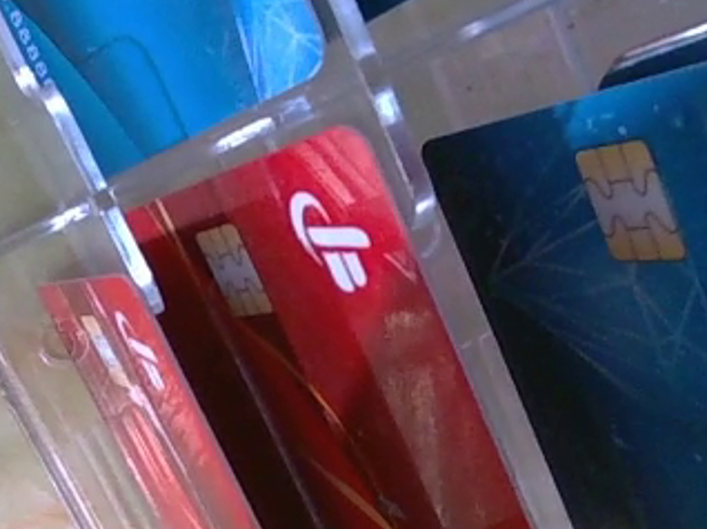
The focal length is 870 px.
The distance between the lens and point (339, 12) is 3 inches.
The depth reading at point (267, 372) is 4 inches.
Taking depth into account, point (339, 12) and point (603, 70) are 1 inch apart.
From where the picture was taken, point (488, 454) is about 3 inches away.
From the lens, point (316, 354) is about 4 inches away.
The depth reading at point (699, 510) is 4 inches.
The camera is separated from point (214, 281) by 4 inches.
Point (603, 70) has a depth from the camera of 3 inches.
